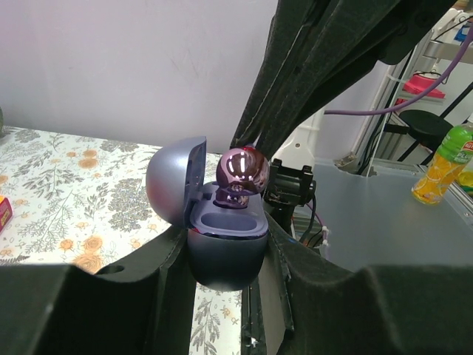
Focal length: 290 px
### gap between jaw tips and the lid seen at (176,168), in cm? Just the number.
6.6

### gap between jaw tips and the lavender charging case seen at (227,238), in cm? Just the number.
6.2

